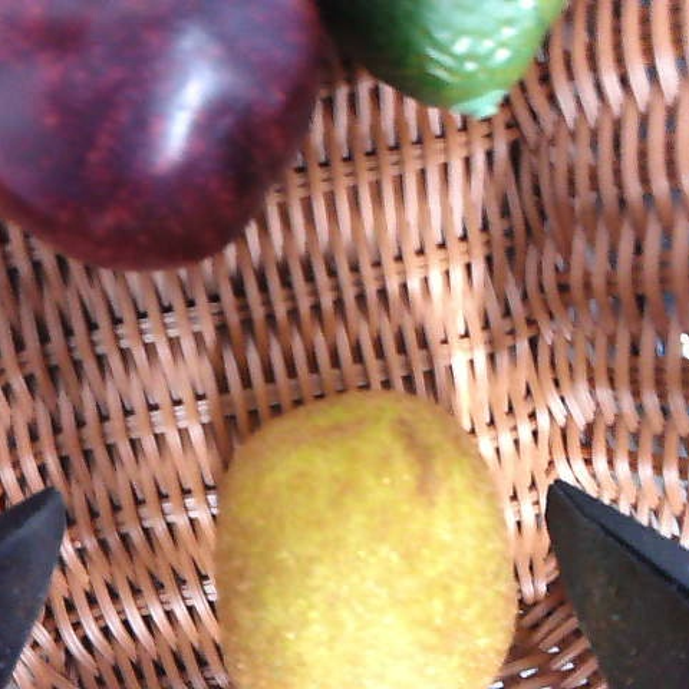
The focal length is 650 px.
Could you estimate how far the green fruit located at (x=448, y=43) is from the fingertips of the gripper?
Looks like 8.3 centimeters.
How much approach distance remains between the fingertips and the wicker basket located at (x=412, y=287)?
Roughly 4.1 centimeters.
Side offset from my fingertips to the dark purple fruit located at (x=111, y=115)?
Maybe 2.6 centimeters to the left.
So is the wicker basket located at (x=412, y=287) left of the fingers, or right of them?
My answer: right.
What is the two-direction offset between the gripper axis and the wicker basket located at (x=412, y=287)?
It's 2.3 centimeters to the right and 3.1 centimeters up.
